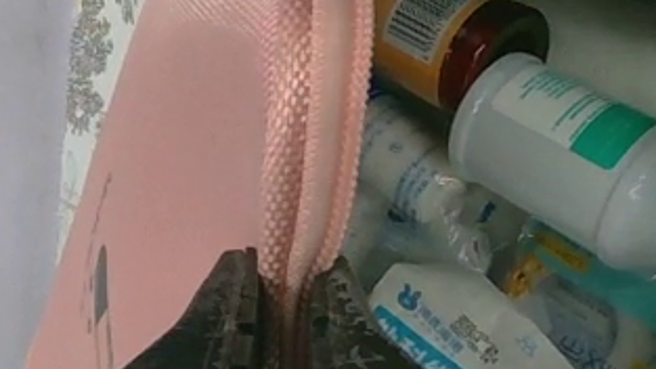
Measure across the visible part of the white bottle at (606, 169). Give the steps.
Physical size ≈ 4.0 cm
Edge pixels: (573, 238), (635, 112)
Size in pixels = √((635 − 573)² + (238 − 112)²) = 140 px
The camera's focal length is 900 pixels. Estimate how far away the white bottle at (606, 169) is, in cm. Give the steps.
Depth = focal length × physical size ÷ size in pixels = 900 × 4.0 ÷ 140 = 25.7 cm
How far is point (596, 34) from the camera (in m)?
0.30
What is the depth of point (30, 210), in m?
0.54
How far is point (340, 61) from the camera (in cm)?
13.0
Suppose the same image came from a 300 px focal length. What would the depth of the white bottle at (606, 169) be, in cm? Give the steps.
Depth = focal length × physical size ÷ size in pixels = 300 × 4.0 ÷ 140 = 8.6 cm
